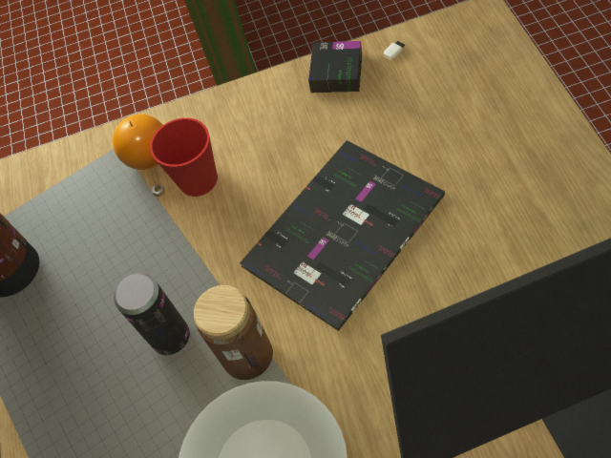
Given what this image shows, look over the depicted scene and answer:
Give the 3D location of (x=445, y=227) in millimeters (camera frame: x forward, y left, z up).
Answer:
(968, -186, 2)

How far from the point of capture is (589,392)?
71.5cm

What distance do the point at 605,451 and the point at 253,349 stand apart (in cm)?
40.0

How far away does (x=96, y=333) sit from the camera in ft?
3.167

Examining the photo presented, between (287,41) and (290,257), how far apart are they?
1596mm

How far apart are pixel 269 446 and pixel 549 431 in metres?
0.317

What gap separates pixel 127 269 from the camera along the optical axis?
1.010m

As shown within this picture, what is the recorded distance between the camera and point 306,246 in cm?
97.3

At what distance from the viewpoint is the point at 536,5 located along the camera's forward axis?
233.5cm

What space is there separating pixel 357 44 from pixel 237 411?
586 millimetres

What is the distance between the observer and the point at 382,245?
0.957 metres

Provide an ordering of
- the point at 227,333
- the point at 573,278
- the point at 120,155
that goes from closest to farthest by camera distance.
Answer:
1. the point at 573,278
2. the point at 227,333
3. the point at 120,155

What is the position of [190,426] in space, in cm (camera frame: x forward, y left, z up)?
(85.9, 13.6, -23.3)

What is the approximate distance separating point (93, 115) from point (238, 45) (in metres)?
0.656

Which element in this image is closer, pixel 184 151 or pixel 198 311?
pixel 198 311

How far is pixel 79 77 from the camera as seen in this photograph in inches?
97.76

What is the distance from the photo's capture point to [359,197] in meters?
1.001

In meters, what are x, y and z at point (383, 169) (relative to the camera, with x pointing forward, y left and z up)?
(1.019, -0.109, 0.083)

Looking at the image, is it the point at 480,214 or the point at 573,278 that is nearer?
the point at 573,278

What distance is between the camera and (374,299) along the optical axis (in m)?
0.930

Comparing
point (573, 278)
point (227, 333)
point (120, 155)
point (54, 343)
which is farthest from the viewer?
point (120, 155)

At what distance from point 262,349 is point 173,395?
0.138m

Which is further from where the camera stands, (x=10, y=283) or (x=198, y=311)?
(x=10, y=283)
